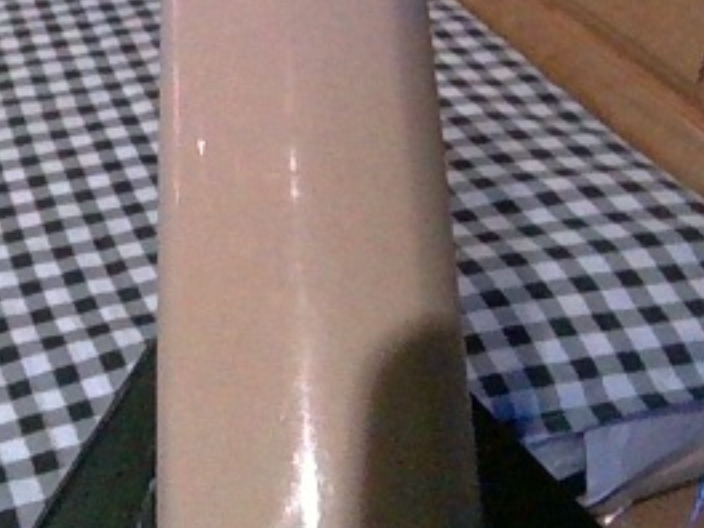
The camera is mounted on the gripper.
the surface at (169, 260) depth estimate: 8.0 cm
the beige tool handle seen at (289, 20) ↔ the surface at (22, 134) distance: 54.3 cm
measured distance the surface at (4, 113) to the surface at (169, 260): 56.6 cm
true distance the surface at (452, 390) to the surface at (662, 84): 55.3 cm
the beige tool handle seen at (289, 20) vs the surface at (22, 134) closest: the beige tool handle seen at (289, 20)
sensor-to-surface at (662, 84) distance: 59.7 cm
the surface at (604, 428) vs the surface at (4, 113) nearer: the surface at (604, 428)
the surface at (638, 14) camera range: 59.7 cm
